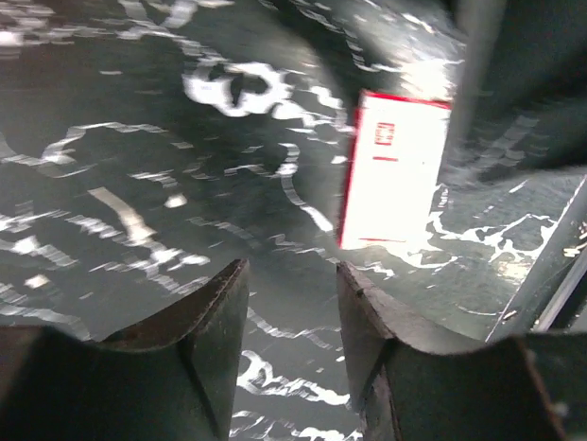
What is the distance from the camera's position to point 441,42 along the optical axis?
0.160 meters

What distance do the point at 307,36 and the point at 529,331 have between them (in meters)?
0.212

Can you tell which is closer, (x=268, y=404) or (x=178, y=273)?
(x=178, y=273)

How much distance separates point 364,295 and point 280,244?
0.094 meters

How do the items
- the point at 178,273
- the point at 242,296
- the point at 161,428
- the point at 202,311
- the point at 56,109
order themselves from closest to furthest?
1. the point at 161,428
2. the point at 202,311
3. the point at 242,296
4. the point at 56,109
5. the point at 178,273

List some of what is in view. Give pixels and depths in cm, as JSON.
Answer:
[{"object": "box", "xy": [394, 171], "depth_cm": 17.1}]

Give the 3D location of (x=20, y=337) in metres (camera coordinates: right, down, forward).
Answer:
(-0.026, 0.011, 0.034)

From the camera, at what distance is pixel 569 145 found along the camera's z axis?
0.088m

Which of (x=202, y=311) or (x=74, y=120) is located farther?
(x=74, y=120)

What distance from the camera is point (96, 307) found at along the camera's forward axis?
20.4cm

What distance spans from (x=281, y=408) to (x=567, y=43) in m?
0.233

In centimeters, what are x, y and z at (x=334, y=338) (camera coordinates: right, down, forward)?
(2.4, 7.0, 21.7)

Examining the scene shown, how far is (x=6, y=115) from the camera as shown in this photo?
167mm

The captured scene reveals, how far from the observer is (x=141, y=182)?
180 millimetres

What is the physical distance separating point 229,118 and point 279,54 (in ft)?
0.119

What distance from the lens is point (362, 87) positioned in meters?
0.168

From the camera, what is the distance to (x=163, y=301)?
0.204m

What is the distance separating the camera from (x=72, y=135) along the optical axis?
0.562 feet
